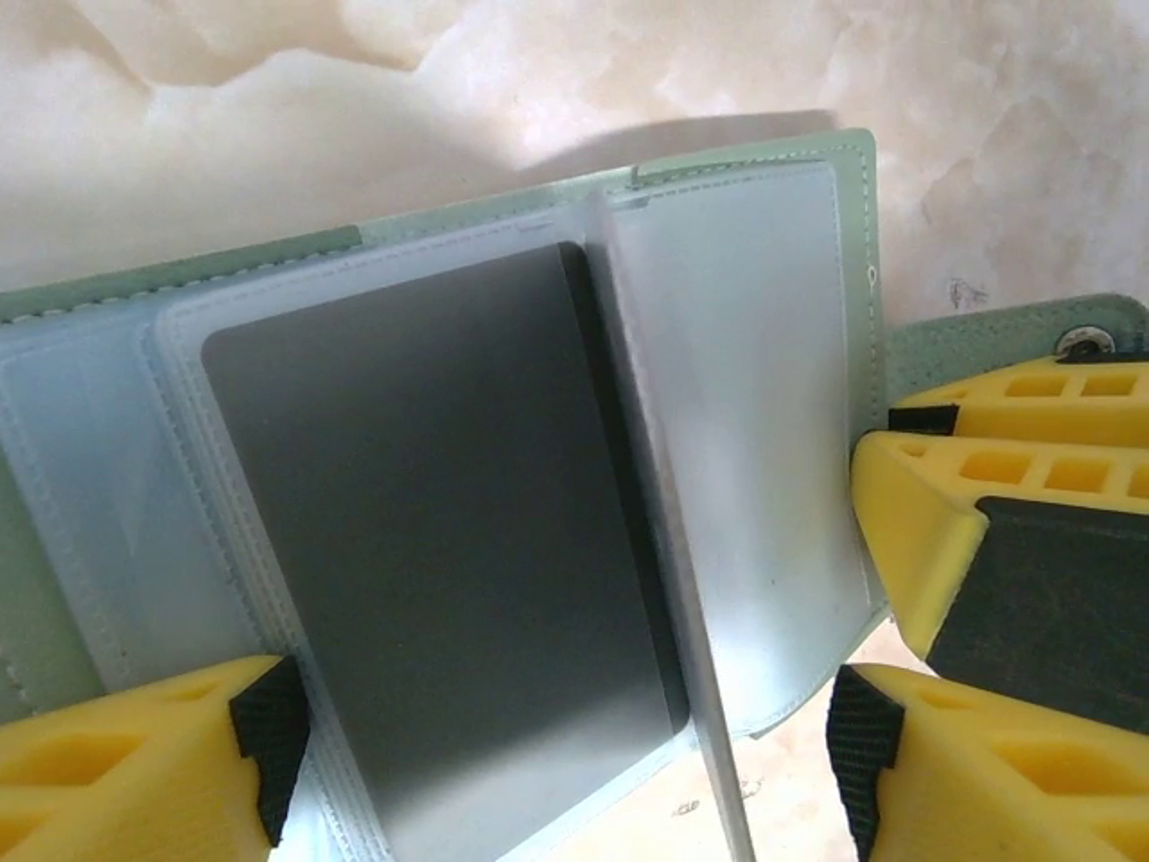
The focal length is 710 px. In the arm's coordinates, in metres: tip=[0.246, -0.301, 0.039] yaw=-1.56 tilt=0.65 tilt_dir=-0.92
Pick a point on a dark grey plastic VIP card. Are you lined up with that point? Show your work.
Dark grey plastic VIP card: at (428, 435)
Spot straight below the gripper: (512, 653)
Offset right in the picture ≈ -0.013 m
Offset up in the picture ≈ 0.034 m
Picture right, in the arm's axes = (cos(yaw), sin(yaw)) = (cos(-1.56), sin(-1.56)) = (0.011, -1.000)
Picture up, in the arm's axes = (-sin(yaw), cos(yaw)) = (1.000, 0.011)
Move = offset right × picture right + offset up × picture up = -0.013 × (0.011, -1.000) + 0.034 × (1.000, 0.011) = (0.034, 0.013) m
New position = tip + move = (0.246, -0.301) + (0.034, 0.013) = (0.280, -0.288) m
Distance to move = √(0.034² + 0.013²) = 0.036 m
Lined up (within 0.02 m)? 0.036 ≥ 0.02, so no
